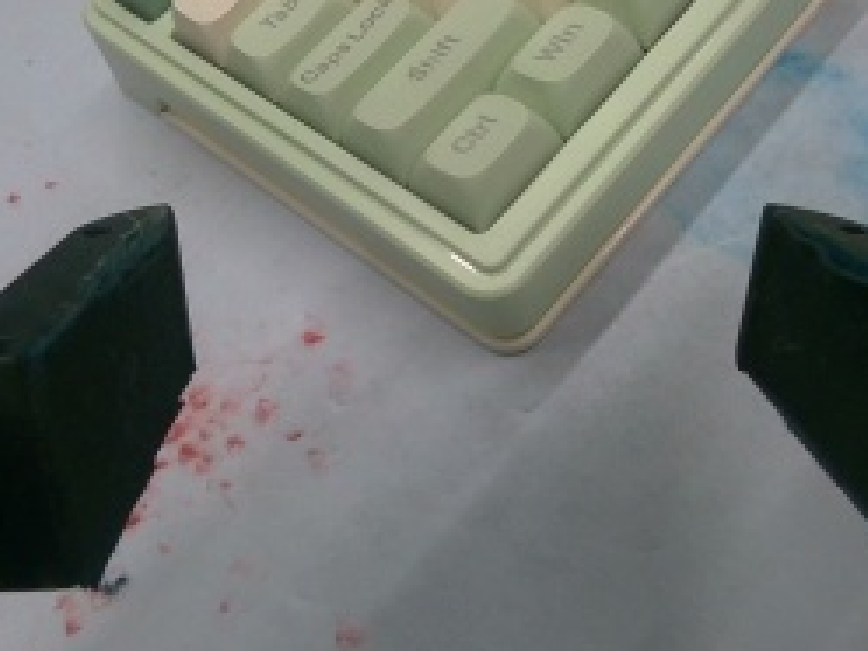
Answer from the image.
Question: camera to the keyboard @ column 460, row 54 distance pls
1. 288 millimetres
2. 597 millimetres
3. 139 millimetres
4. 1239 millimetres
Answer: 3

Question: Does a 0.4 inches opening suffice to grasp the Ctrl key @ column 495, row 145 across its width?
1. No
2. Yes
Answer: 1

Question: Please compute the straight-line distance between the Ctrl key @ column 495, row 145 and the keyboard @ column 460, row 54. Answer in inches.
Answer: 0.9 inches

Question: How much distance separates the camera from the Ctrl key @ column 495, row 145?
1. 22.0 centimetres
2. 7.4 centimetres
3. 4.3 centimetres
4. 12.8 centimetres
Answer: 4

